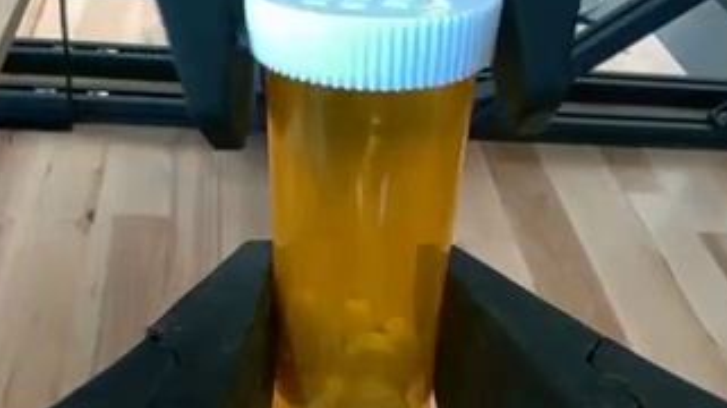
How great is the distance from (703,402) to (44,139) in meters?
0.49

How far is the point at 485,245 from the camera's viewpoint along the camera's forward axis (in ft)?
1.57

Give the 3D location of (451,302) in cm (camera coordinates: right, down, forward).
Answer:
(1.1, 1.2, 9.2)

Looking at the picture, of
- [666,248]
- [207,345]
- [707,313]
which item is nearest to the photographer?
[207,345]

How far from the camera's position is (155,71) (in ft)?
1.75

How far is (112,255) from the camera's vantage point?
1.380 ft

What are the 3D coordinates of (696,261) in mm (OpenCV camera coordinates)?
(214, 36, 499)

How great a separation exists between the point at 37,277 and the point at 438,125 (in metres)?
0.38

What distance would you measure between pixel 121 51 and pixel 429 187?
0.51m

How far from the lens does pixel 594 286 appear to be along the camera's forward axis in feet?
1.54

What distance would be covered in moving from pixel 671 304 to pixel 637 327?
0.113 ft

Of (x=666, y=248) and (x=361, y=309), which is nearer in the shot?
(x=361, y=309)

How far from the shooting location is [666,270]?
1.606 feet

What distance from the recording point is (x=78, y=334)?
379 millimetres

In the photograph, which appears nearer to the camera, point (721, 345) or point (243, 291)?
point (243, 291)

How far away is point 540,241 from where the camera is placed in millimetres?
489

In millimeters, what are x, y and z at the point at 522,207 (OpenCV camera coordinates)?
(106, 1, 511)

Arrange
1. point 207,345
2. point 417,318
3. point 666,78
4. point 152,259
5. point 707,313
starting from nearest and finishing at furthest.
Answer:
point 207,345
point 417,318
point 152,259
point 707,313
point 666,78

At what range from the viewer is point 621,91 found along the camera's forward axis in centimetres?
60.2

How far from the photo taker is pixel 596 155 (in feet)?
1.86

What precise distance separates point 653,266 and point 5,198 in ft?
1.35

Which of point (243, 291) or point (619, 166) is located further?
point (619, 166)

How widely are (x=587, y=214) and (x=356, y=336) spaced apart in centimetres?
45.2
